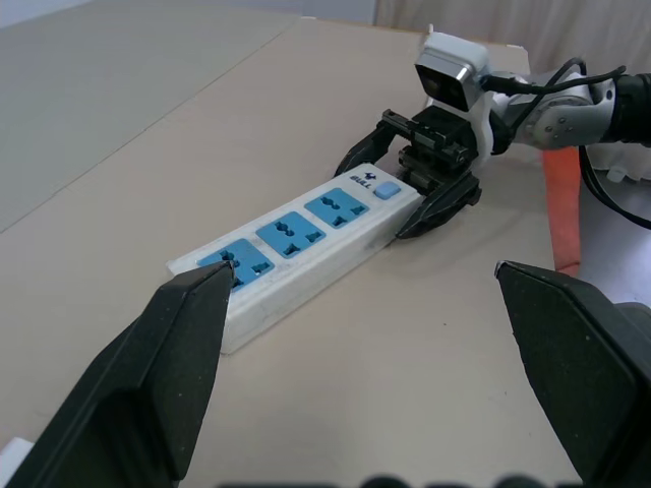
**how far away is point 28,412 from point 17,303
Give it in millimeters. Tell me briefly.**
The vector from point 17,303 to point 28,412 has a length of 77 mm.

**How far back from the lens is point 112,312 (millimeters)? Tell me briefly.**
Point 112,312 has a depth from the camera of 243 mm.

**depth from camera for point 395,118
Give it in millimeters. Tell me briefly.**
Seen from the camera, point 395,118 lies at a depth of 319 mm.

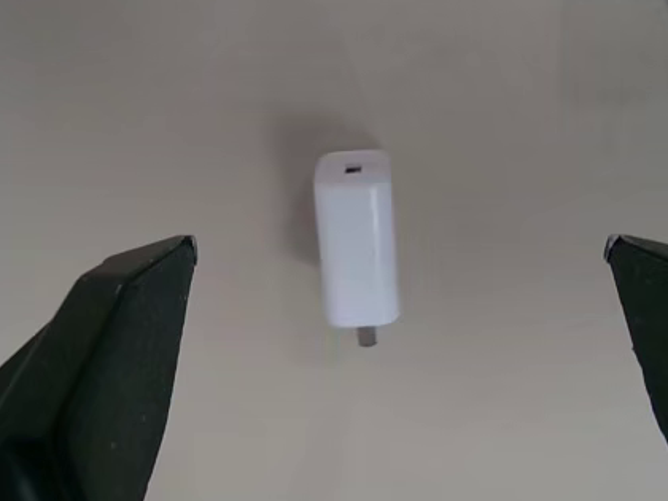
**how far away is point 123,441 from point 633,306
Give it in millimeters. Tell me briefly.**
The vector from point 633,306 to point 123,441 has a length of 75 mm.

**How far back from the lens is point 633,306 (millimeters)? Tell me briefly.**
Point 633,306 has a depth from the camera of 96 mm.

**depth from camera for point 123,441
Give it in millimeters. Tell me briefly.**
Seen from the camera, point 123,441 lies at a depth of 72 mm.

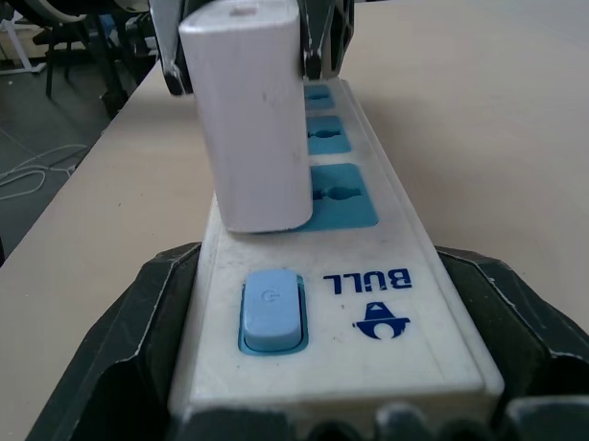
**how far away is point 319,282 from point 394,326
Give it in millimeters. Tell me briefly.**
The vector from point 394,326 to point 319,282 has a length of 17 mm.

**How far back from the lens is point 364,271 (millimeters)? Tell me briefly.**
Point 364,271 has a depth from the camera of 77 mm.

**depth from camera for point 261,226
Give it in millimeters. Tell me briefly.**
Seen from the camera, point 261,226 lies at a depth of 86 mm.

